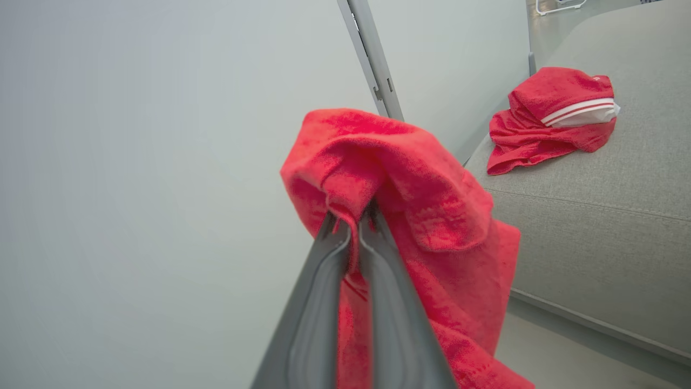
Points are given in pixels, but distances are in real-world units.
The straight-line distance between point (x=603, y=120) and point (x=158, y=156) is 0.673 meters.
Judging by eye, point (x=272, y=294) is 0.559 meters from the camera.
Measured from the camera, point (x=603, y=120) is 0.373 meters away.
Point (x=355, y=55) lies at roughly 0.607 meters from the camera.
